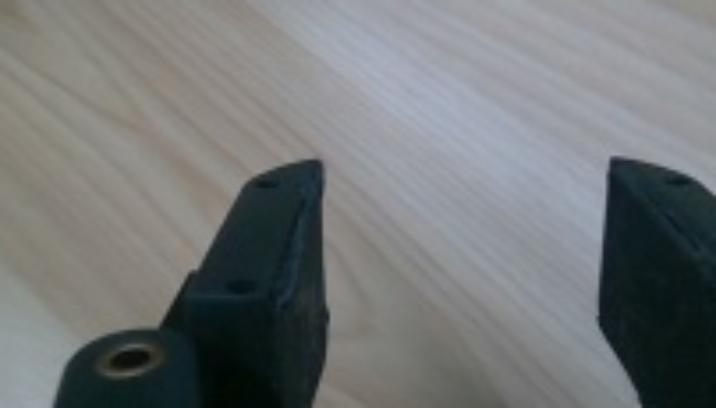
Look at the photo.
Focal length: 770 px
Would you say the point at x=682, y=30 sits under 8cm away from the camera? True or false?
False.
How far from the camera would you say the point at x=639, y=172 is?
9cm.
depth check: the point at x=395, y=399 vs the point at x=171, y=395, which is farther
The point at x=395, y=399.
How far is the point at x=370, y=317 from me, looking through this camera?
14cm.
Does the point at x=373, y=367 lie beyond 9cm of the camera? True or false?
True.
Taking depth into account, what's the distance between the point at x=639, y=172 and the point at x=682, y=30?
9cm.
